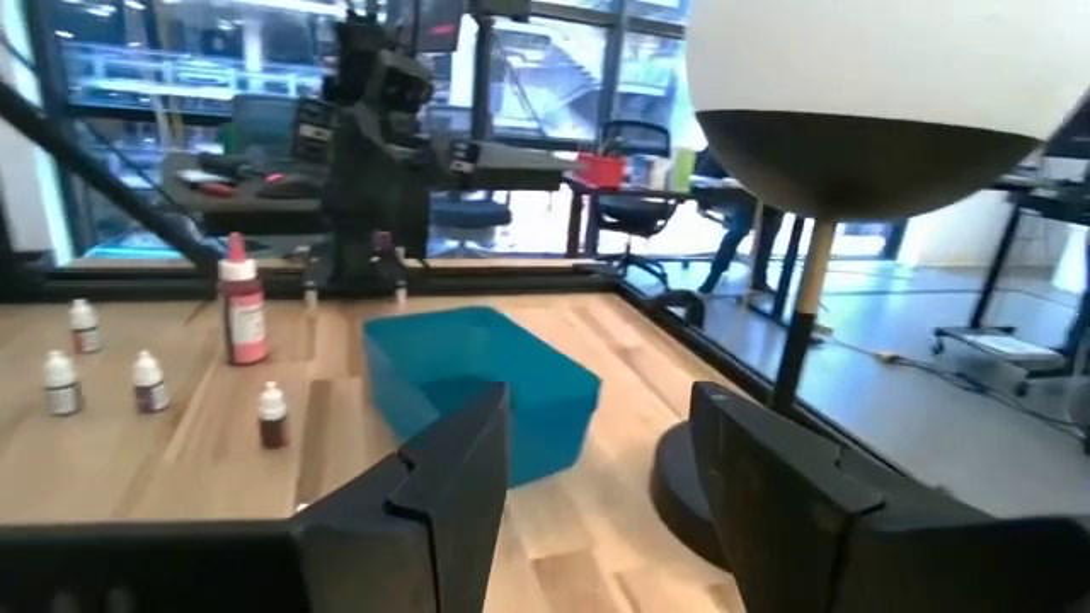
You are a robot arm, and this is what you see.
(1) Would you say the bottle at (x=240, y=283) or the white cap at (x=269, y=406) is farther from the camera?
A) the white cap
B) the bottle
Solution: B) the bottle
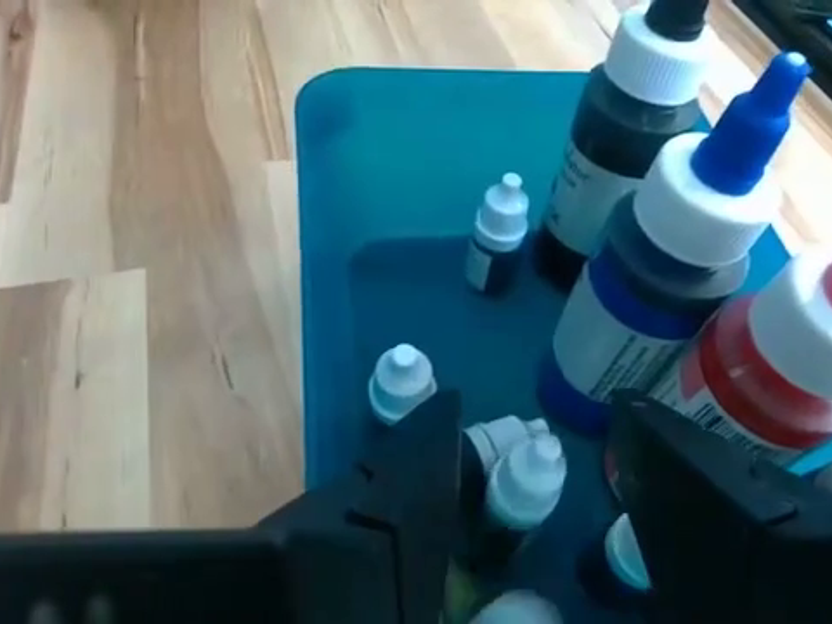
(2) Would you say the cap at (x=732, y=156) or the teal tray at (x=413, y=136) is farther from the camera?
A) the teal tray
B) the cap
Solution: A) the teal tray
